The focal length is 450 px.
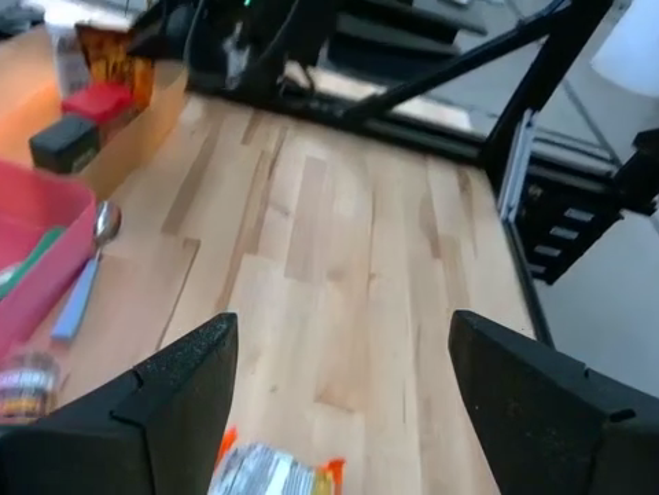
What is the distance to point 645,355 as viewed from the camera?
1711mm

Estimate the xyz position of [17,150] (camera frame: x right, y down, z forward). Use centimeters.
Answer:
(-33.9, -10.5, 46.1)

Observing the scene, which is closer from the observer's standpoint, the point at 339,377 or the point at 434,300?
the point at 339,377

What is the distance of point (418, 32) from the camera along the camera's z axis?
103.9 centimetres

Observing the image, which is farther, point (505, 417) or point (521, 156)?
point (521, 156)

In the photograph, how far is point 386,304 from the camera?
1.488 ft

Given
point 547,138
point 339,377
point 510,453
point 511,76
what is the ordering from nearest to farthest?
point 510,453, point 339,377, point 511,76, point 547,138

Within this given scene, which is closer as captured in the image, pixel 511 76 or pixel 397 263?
pixel 397 263

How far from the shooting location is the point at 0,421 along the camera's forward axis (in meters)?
0.25

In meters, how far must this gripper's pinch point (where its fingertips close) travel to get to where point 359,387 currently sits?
0.29

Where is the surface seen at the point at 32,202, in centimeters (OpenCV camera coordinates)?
(-26.4, -4.0, 37.8)

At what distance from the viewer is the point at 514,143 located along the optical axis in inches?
24.82

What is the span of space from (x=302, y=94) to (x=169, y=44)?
28.8 centimetres

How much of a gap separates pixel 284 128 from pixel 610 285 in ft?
6.13

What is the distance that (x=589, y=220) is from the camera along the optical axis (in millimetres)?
736

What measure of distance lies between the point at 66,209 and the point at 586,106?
3.87m

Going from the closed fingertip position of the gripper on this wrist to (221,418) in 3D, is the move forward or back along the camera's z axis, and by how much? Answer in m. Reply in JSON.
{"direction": "back", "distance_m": 0.019}

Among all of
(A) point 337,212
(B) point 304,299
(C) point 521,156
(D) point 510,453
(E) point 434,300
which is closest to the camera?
(D) point 510,453

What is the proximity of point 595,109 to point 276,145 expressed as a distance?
3.61 meters

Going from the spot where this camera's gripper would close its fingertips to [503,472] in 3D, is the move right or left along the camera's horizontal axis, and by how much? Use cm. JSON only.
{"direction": "right", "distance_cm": 2.9}

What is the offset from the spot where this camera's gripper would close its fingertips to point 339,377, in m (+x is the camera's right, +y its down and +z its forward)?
(0.004, 0.092, 0.273)

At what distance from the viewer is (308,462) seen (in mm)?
326

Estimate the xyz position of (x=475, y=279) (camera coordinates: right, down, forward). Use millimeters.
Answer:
(166, 37, 517)

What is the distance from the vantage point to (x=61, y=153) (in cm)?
36.3

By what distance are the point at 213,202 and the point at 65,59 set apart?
230mm

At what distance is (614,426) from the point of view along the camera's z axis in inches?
2.32

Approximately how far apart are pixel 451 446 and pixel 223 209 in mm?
320
